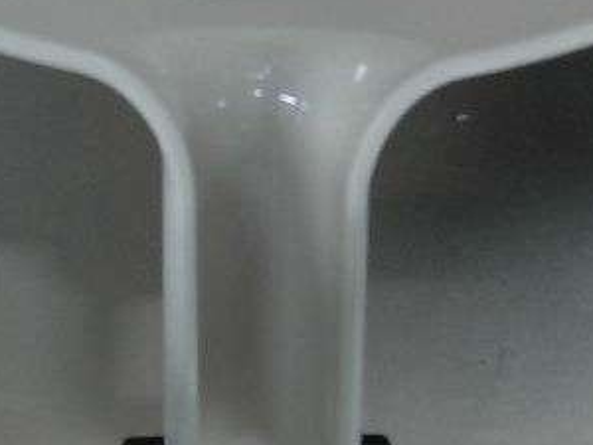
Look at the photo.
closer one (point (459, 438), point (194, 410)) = Point (194, 410).
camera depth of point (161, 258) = 210 millimetres.
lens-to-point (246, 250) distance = 154 millimetres.
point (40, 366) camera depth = 216 millimetres.
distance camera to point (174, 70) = 152 millimetres.
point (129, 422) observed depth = 224 millimetres.
